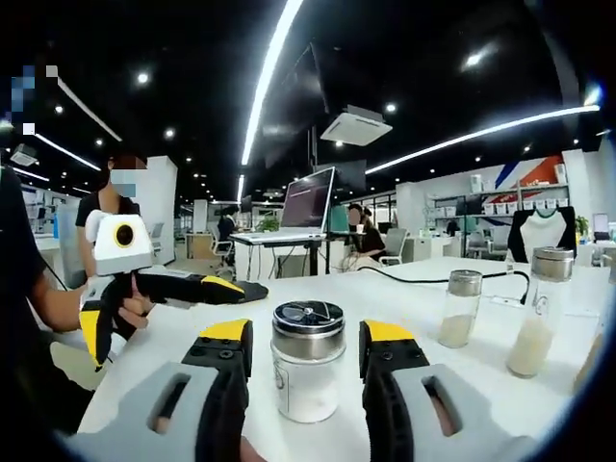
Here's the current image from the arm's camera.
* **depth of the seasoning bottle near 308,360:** 0.09 m.
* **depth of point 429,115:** 2.72 m.
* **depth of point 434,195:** 4.67 m.
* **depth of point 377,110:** 2.89 m.
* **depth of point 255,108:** 2.31 m.
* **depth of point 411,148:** 4.02 m.
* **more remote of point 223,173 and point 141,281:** Point 223,173.
